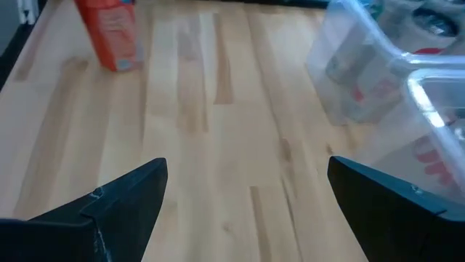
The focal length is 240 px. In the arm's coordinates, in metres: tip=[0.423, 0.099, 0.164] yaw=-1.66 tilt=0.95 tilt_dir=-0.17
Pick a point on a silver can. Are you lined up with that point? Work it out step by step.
Silver can: at (430, 29)
Going straight down, the gripper lands at: (220, 238)
Offset right in the image ~ 0.215 m
Offset up in the image ~ 0.193 m
Image right, in the arm's axes = (cos(yaw), sin(yaw)) = (cos(-1.66), sin(-1.66)) = (-0.089, -0.996)
Image up, in the arm's axes = (-sin(yaw), cos(yaw)) = (0.996, -0.089)
Move = offset right * image right + offset up * image up = 0.215 * (-0.089, -0.996) + 0.193 * (0.996, -0.089) = (0.173, -0.231) m
Target = tip + move = (0.423, 0.099) + (0.173, -0.231) = (0.596, -0.132) m
Length of the move = sqrt(0.173**2 + (-0.231)**2) = 0.289 m
Lined up (within 0.02 m)? 0.289 >= 0.02, so no
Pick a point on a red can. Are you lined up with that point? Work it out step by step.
Red can: at (107, 14)
Going straight down, the gripper lands at: (220, 238)
Offset right in the image ~ -0.155 m
Offset up in the image ~ 0.231 m
Image right, in the arm's axes = (cos(yaw), sin(yaw)) = (cos(-1.66), sin(-1.66)) = (-0.089, -0.996)
Image up, in the arm's axes = (-sin(yaw), cos(yaw)) = (0.996, -0.089)
Move = offset right * image right + offset up * image up = -0.155 * (-0.089, -0.996) + 0.231 * (0.996, -0.089) = (0.244, 0.134) m
Target = tip + move = (0.423, 0.099) + (0.244, 0.134) = (0.667, 0.233) m
Length of the move = sqrt(0.244**2 + 0.134**2) = 0.278 m
Lined up (within 0.02 m)? 0.278 >= 0.02, so no
